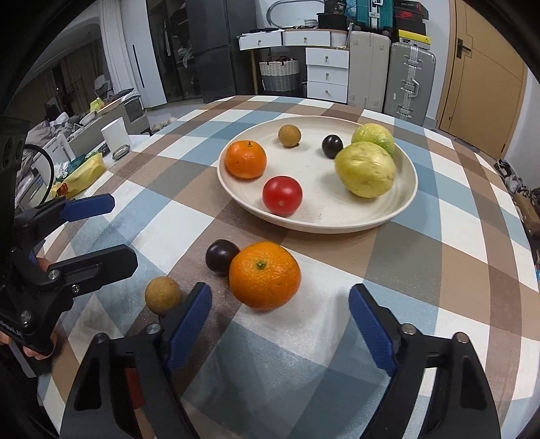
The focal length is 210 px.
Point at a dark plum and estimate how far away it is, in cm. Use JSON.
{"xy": [221, 256], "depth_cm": 12.1}
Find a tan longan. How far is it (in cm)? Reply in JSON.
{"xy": [163, 294], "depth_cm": 10.9}
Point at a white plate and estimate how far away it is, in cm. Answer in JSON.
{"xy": [403, 203], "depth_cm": 13.8}
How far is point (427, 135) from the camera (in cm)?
27.4
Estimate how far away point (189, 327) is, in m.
0.08
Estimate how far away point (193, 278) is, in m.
0.14
